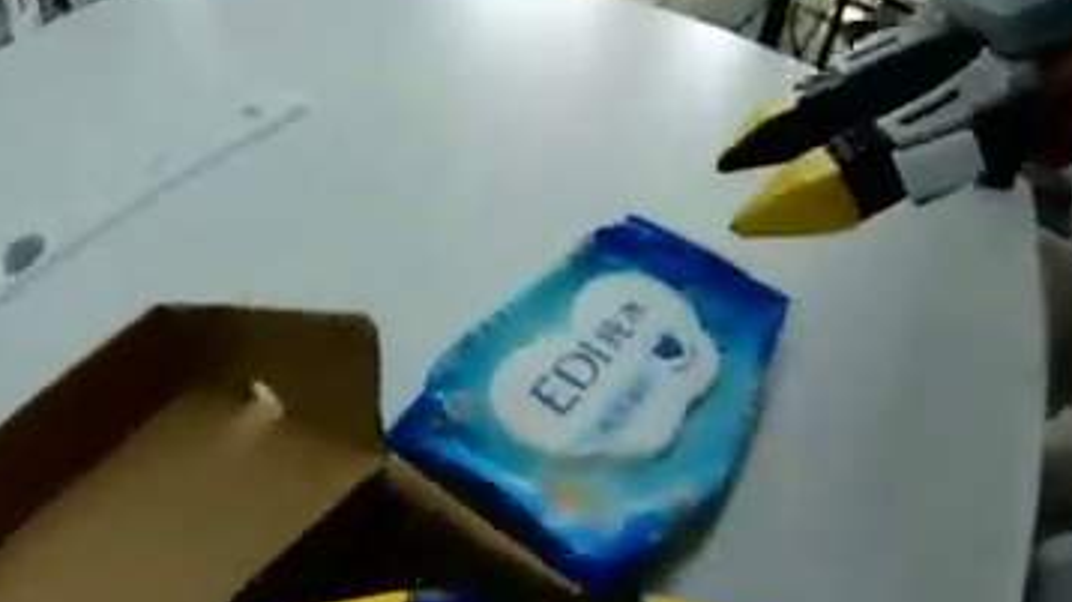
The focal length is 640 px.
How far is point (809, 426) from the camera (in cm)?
29.2
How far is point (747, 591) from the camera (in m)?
0.232
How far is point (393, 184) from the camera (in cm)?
40.1
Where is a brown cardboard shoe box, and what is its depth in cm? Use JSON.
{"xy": [46, 576], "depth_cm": 16.3}
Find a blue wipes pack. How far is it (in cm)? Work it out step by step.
Location: (591, 390)
Edges: (500, 308), (735, 478)
Apparent span = sqrt((735 - 500)^2 + (478 - 308)^2) = 290 px
Real span: about 12.3 cm
Depth = focal length * real span / apparent span = 640 * 12.3 / 290 = 27.1 cm
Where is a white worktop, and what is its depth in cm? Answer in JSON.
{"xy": [435, 154], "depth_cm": 42.7}
